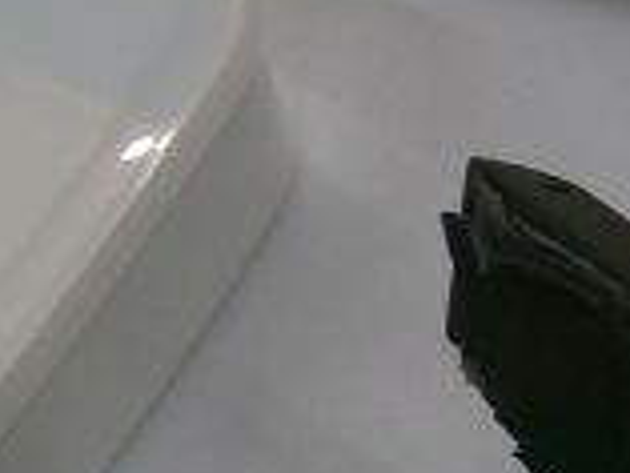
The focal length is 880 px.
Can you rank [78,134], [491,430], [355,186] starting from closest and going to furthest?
[78,134] < [491,430] < [355,186]

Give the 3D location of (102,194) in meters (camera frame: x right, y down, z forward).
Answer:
(-0.036, -0.007, 0.143)

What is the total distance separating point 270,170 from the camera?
0.21m

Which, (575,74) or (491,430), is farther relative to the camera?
(575,74)

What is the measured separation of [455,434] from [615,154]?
70 millimetres

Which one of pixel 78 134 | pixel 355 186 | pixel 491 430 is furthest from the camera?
pixel 355 186

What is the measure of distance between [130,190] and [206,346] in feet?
0.21

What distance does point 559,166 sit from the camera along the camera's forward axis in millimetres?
203

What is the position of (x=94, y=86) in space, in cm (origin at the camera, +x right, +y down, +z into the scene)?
(-4.0, -2.7, 15.3)

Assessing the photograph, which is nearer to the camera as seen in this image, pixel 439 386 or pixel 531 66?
pixel 439 386

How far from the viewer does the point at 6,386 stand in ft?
0.44

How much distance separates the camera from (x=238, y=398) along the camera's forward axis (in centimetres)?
19.3

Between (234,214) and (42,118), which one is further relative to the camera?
(234,214)

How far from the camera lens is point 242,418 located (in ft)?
0.62

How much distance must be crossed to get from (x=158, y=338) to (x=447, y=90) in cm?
9.0

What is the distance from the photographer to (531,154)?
205mm

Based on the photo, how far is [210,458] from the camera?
0.616ft

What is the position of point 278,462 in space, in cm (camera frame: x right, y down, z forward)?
(-0.8, 4.6, 18.6)

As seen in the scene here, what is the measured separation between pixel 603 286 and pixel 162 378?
13.4 centimetres

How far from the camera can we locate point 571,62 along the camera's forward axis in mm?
213

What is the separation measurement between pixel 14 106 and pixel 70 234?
0.03 metres

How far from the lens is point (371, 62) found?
223mm

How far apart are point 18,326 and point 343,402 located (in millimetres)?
77
